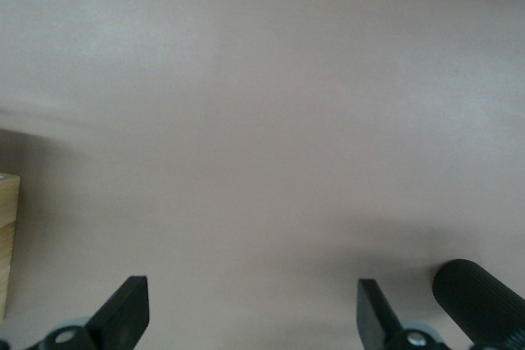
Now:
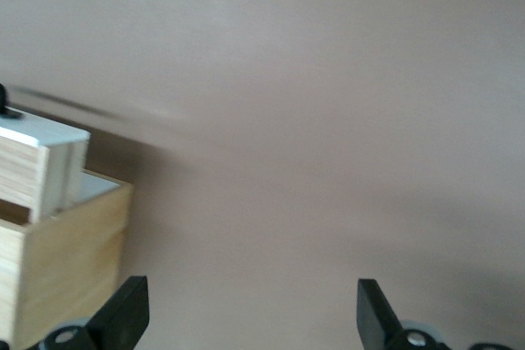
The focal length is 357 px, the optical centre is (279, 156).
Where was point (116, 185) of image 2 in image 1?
[1, 177]
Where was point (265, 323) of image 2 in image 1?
[165, 298]
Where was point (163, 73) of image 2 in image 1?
[43, 64]
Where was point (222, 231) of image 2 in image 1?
[114, 212]
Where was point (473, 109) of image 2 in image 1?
[324, 82]
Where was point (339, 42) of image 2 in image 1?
[206, 30]
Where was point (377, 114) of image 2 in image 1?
[245, 91]
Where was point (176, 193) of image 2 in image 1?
[65, 180]
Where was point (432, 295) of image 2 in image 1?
[310, 248]
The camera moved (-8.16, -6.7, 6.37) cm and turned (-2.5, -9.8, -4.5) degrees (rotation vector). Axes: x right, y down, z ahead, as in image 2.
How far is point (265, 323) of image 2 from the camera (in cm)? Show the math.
Same point in image 1: (165, 298)
Lens distortion: small
Corrected for the turn = (165, 298) rotated by (2.5, 9.8, 4.5) degrees = (221, 268)
Disparity in y = 268 − 323 = -55 px
Pixels from centre = 268 − 156 = 112 px
Depth = (focal length × move down − pixels from centre × move ahead) ÷ disparity = (357 × (-6.7) − 112 × 6.37) ÷ (-55) = (-2391.9 − 713.44) ÷ (-55) = -3105.34 ÷ (-55) = 56.5 cm
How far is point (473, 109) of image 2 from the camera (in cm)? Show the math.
Same point in image 1: (324, 82)
Lens distortion: small
Corrected for the turn = (324, 82) rotated by (2.5, 9.8, 4.5) degrees = (395, 69)
Disparity in x = 395 − 473 = -78 px
Pixels from centre = 395 − 279 = 116 px
Depth = (focal length × move right − pixels from centre × move ahead) ÷ disparity = (357 × (-8.16) − 116 × 6.37) ÷ (-78) = (-2913.12 − 738.92) ÷ (-78) = -3652.04 ÷ (-78) = 46.8 cm
